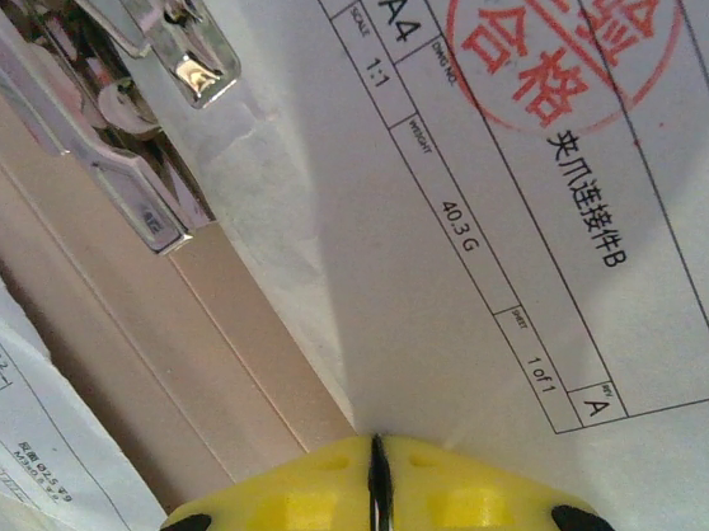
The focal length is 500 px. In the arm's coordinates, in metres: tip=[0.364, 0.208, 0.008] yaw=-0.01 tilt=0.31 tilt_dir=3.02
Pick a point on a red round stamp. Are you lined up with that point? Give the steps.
Red round stamp: pixel (544, 64)
Spot straight below the gripper: (381, 458)
Offset right in the picture ~ 0.021 m
Offset up in the picture ~ 0.068 m
Picture right, in the arm's axes = (cos(yaw), sin(yaw)) = (cos(-0.01), sin(-0.01)) = (1.000, -0.010)
Picture up, in the arm's axes = (-sin(yaw), cos(yaw)) = (0.010, 1.000)
Move = offset right * picture right + offset up * picture up = 0.021 * (1.000, -0.010) + 0.068 * (0.010, 1.000) = (0.022, 0.068) m
New position = tip + move = (0.364, 0.208) + (0.022, 0.068) = (0.386, 0.276) m
Distance to move = sqrt(0.022**2 + 0.068**2) = 0.071 m
Lined up (within 0.02 m)? 0.071 >= 0.02, so no
